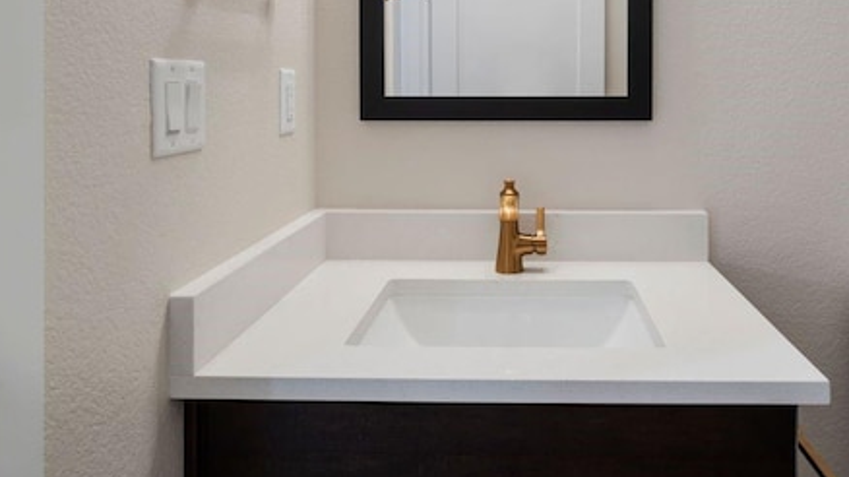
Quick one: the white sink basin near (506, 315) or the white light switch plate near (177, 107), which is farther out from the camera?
white sink basin
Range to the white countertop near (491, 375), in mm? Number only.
1209
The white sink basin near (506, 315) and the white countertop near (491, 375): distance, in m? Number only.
0.408
